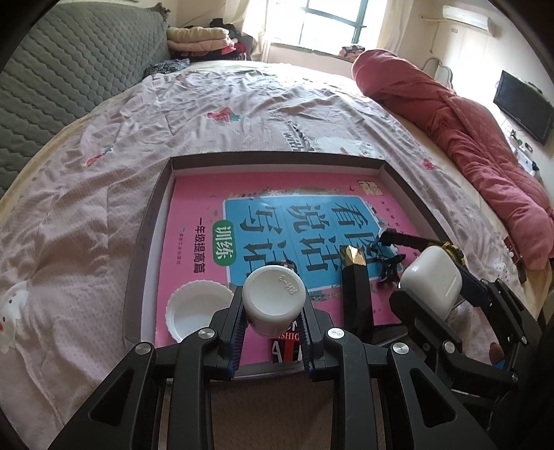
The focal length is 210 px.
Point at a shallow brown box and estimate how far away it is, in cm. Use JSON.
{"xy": [166, 194], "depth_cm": 20.5}
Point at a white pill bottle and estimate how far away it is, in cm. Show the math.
Location: (272, 298)
Edges: (245, 280), (296, 317)
Span in the image = √((296 − 245)² + (317 − 280)²) = 63 px
True span ≈ 2.7 cm
Distance from the camera = focal length × true span ÷ span in the image = 210 × 2.7 ÷ 63 = 9.0 cm
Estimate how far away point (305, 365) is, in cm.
7.2
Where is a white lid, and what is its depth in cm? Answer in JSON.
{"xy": [197, 310], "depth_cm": 12.9}
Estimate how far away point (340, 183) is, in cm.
27.0
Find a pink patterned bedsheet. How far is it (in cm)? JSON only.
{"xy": [139, 145], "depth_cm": 27.9}
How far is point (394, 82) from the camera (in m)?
0.643
